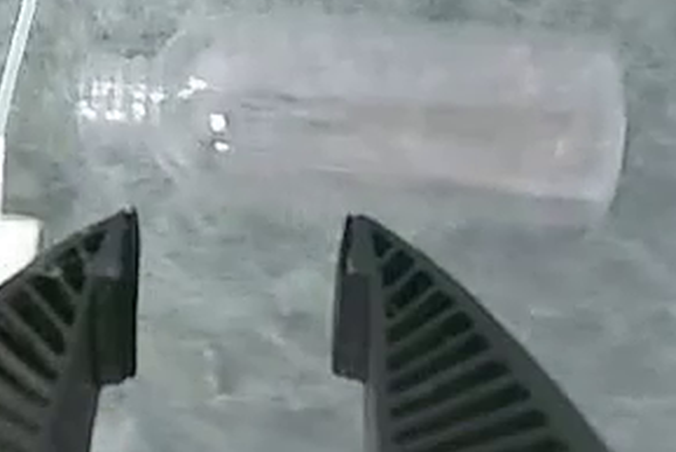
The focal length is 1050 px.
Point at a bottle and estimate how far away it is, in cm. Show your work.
Pixel: (490, 120)
Edge pixels: (79, 93), (622, 132)
Apparent span = sqrt((622 - 79)^2 + (132 - 93)^2) = 544 px
Real span: about 13.3 cm
Distance from the camera = focal length * real span / apparent span = 1050 * 13.3 / 544 = 25.7 cm
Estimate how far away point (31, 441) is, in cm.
9.4
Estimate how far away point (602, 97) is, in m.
0.260
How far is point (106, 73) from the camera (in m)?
0.253
